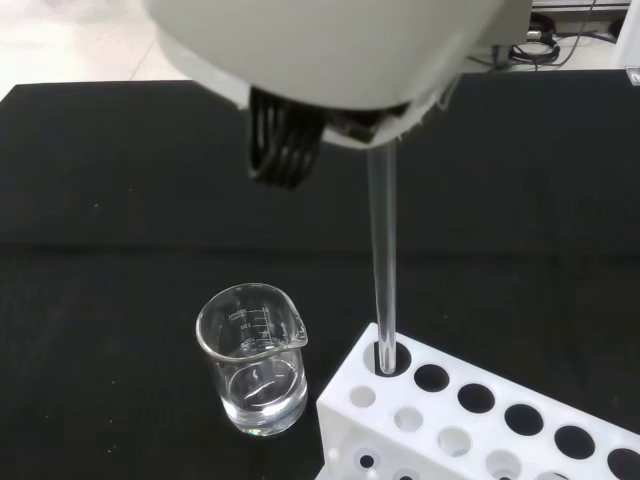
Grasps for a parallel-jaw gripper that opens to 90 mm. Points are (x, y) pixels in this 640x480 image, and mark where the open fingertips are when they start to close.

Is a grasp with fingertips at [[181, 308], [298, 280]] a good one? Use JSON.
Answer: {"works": false, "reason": "misses"}

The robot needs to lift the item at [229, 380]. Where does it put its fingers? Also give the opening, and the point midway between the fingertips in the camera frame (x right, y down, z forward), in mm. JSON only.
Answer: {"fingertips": [[189, 364], [316, 329]], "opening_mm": 90, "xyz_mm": [-48, 74, 426]}

